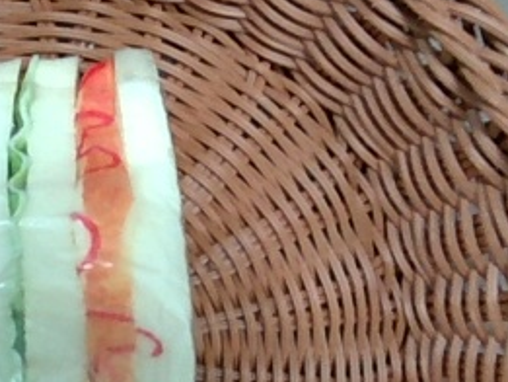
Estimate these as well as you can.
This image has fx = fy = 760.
Input: Does the spot at pixel (501,289) lie beyond 0.28 m of the camera?
Output: No.
Input: How far is the basket weave at (390,252) from me, looking through this camera in m?
Output: It's roughly 0.232 m from the lens.
Input: the depth at the spot at pixel (59,4) in m?
Output: That's 0.216 m.
